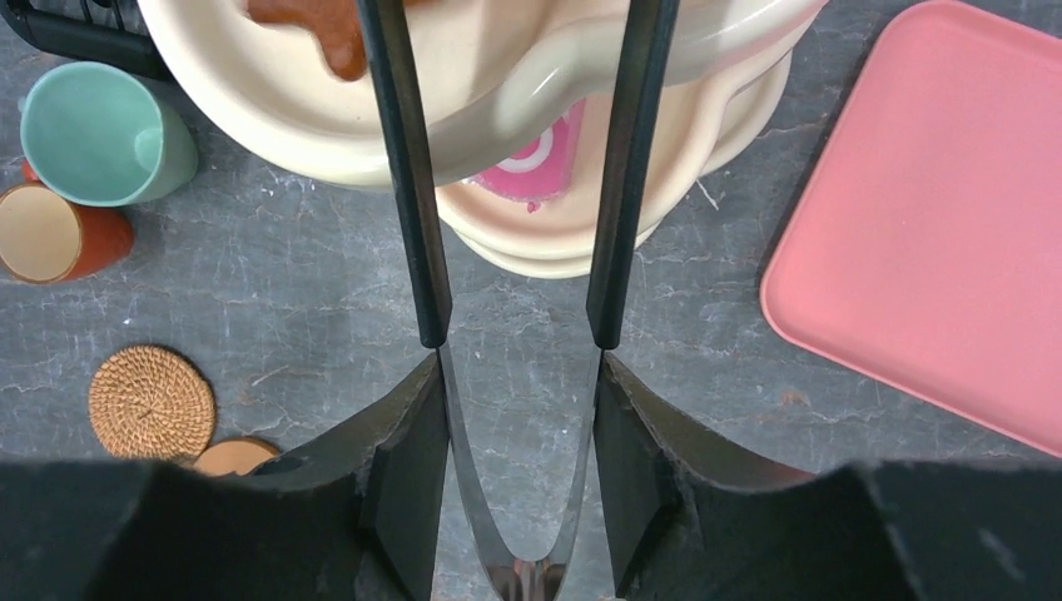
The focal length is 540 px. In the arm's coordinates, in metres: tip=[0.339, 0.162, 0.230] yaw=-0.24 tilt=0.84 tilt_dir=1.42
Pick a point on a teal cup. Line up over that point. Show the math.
Teal cup: pixel (108, 147)
Spot straight below the gripper: (558, 309)
Gap right in the image ≈ -0.309 m
Gap up in the image ≈ 0.111 m
Image right, in the arm's axes = (cos(yaw), sin(yaw)) = (cos(-0.24), sin(-0.24)) = (0.971, -0.238)
Image up, in the arm's axes = (-sin(yaw), cos(yaw)) = (0.238, 0.971)
Move = gap right × image right + gap up × image up = -0.309 × (0.971, -0.238) + 0.111 × (0.238, 0.971) = (-0.274, 0.181) m
Target = tip + move = (0.339, 0.162) + (-0.274, 0.181) = (0.065, 0.343) m
Length of the move = √((-0.274)² + 0.181²) = 0.328 m
Already lined up (within 0.02 m)? 0.328 ≥ 0.02, so no
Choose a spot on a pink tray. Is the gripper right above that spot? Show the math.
Pink tray: pixel (912, 288)
Spot straight below the gripper: (558, 309)
Gap right in the image ≈ 0.225 m
Gap up in the image ≈ 0.015 m
Image right, in the arm's axes = (cos(yaw), sin(yaw)) = (cos(-0.24), sin(-0.24)) = (0.971, -0.238)
Image up, in the arm's axes = (-sin(yaw), cos(yaw)) = (0.238, 0.971)
Move = gap right × image right + gap up × image up = 0.225 × (0.971, -0.238) + 0.015 × (0.238, 0.971) = (0.222, -0.039) m
Target = tip + move = (0.339, 0.162) + (0.222, -0.039) = (0.561, 0.123) m
Length of the move = √(0.222² + (-0.039)²) = 0.225 m
Lined up (within 0.02 m)? 0.225 ≥ 0.02, so no
